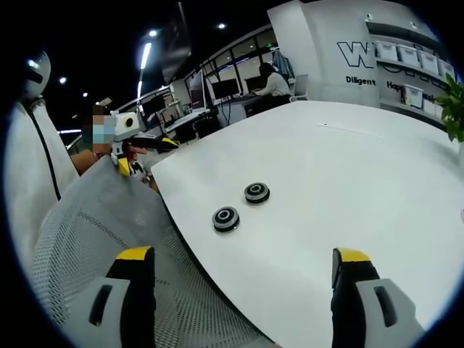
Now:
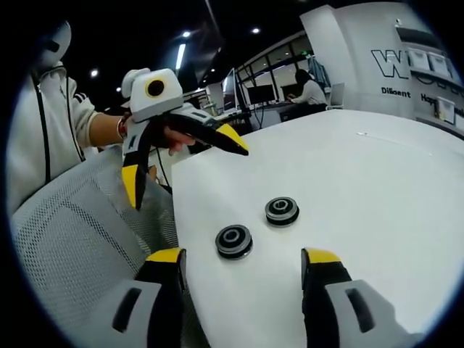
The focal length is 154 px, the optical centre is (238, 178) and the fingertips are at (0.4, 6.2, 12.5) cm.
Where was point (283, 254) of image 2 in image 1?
[263, 223]
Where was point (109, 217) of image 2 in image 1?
[112, 219]
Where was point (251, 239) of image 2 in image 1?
[238, 216]
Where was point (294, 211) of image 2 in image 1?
[266, 192]
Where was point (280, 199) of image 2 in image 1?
[255, 184]
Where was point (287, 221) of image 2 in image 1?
[261, 200]
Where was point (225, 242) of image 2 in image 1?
[220, 219]
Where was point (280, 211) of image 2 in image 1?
[256, 193]
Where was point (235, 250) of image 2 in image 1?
[227, 224]
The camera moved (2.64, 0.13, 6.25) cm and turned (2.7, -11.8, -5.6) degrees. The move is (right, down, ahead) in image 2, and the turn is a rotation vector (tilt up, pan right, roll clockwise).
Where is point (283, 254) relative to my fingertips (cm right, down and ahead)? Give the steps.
Match in image 1: (263, 223)
Lens distortion: too large to triangulate
Estimated depth: about 14.6 cm
Right of the camera: about 4.9 cm
Down from the camera: about 8.1 cm
Offset = (right, down, depth) - fingertips = (4.9, 8.1, 14.6) - (0.4, 6.2, 12.5) = (4.5, 1.9, 2.1) cm
Between the fingers? no
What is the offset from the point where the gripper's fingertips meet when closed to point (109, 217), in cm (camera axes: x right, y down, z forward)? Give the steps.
Match in image 1: (112, 219)
Lens distortion: too large to triangulate
Estimated depth: about 15.3 cm
Right of the camera: about -18.1 cm
Down from the camera: about 5.5 cm
Offset = (right, down, depth) - fingertips = (-18.1, 5.5, 15.3) - (0.4, 6.2, 12.5) = (-18.5, -0.7, 2.8) cm
Between the fingers? no
